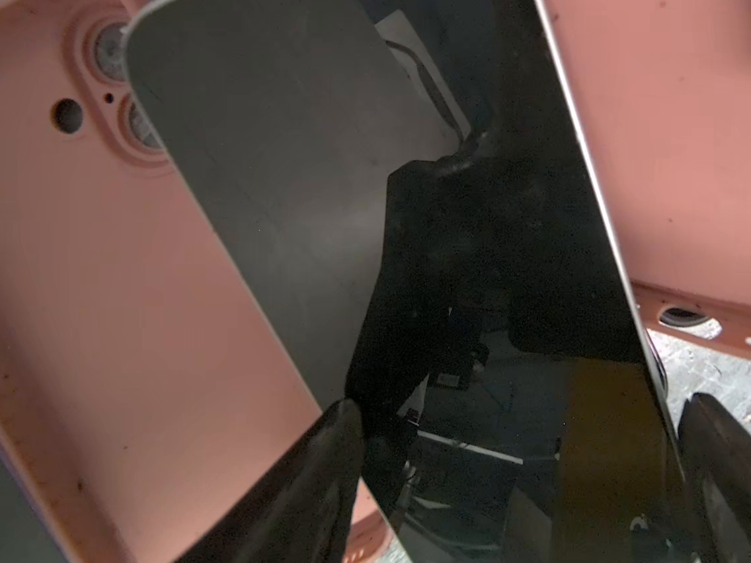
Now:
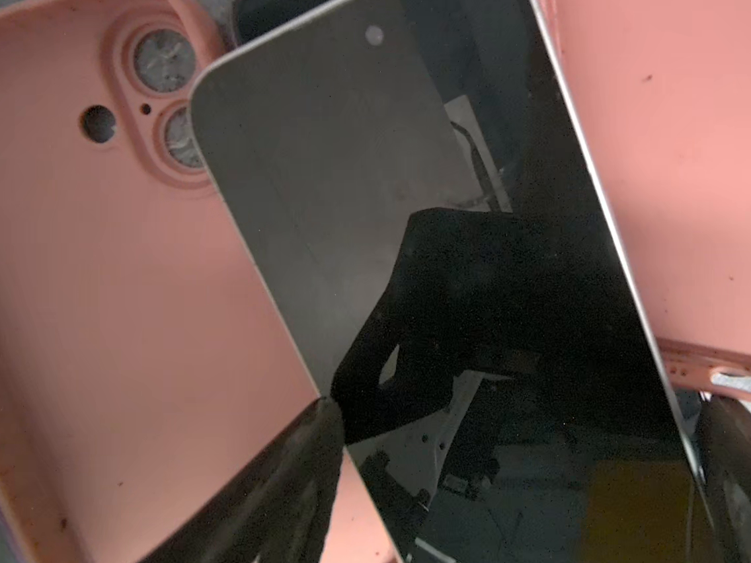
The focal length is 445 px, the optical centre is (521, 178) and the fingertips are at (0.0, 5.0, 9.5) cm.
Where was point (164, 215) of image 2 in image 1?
[137, 195]
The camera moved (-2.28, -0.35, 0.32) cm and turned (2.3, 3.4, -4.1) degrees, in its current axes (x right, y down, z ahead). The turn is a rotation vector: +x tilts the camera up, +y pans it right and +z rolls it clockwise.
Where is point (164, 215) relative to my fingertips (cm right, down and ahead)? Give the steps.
Same point in image 1: (137, 195)
Lens distortion: small
Without the rotation = (137, 195) rotated by (-2.3, -3.4, 4.1) degrees = (87, 184)
Shift in x = 87 - 164 = -77 px
Pixels from centre = 87 - 521 = -434 px
Depth = (focal length * move right - pixels from centre * move ahead) / shift = (445 * (-2.28) - (-434) * 0.32) / (-77) = (-1014.6 - (-138.88)) / (-77) = -875.72 / (-77) = 11.4 cm
Right of the camera = (x - centre x) * depth / focal length = (164 - 521) * 11.4 / 445 = -9.1 cm
Down from the camera = (y - centre y) * depth / focal length = (215 - 178) * 11.4 / 445 = 0.9 cm
Offset = (right, down, depth) - fingertips = (-9.1, 0.9, 11.4) - (0.0, 5.0, 9.5) = (-9.1, -4.1, 1.9) cm
Between the fingers? no
